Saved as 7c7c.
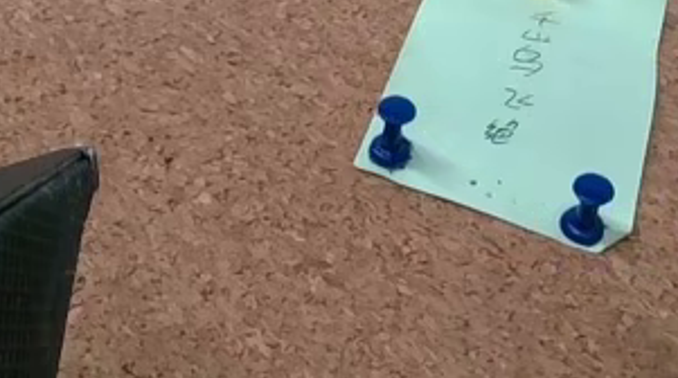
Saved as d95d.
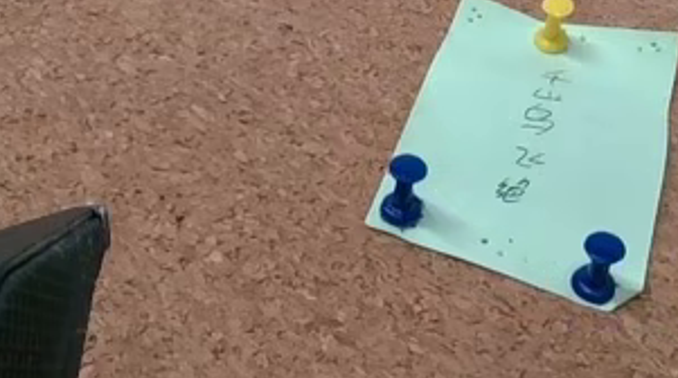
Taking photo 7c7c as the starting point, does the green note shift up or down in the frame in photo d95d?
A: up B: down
B
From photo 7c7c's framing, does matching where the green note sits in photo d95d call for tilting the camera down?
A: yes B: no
B
